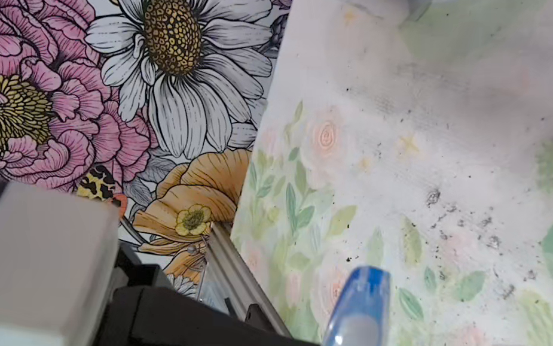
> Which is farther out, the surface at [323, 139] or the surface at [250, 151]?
the surface at [250, 151]
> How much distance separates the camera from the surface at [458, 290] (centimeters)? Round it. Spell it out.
thirty-one centimetres
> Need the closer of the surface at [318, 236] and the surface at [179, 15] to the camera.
the surface at [318, 236]
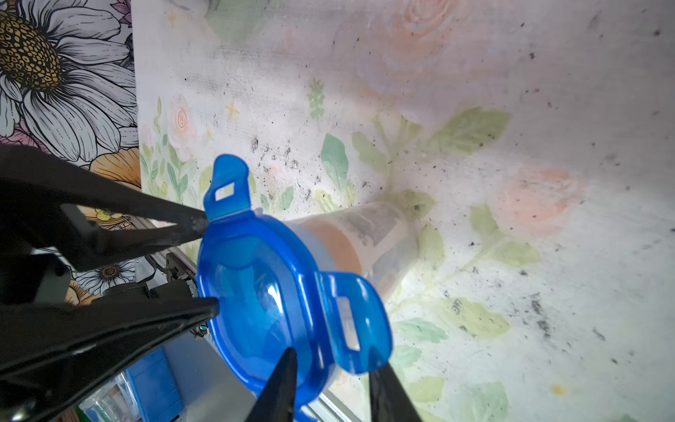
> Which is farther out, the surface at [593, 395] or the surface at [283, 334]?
the surface at [593, 395]
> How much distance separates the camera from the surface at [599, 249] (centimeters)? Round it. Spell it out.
fifteen centimetres
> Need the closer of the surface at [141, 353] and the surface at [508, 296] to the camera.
the surface at [141, 353]
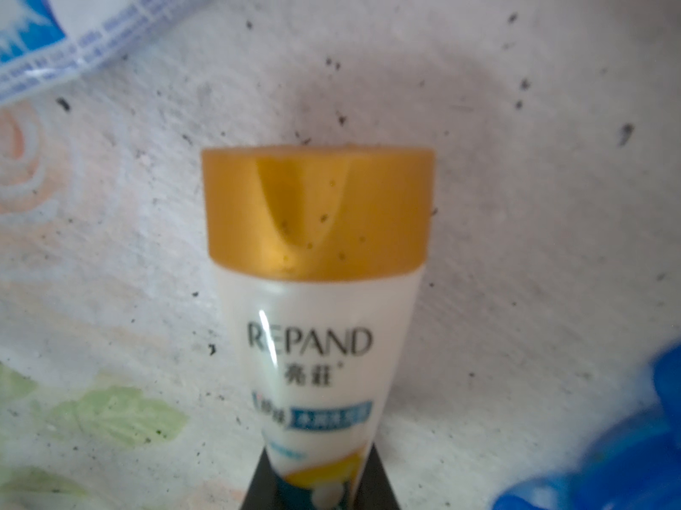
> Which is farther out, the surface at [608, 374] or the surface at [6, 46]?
the surface at [608, 374]
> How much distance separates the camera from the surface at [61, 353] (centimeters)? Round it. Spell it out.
nine centimetres
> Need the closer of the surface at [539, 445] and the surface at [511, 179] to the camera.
the surface at [511, 179]
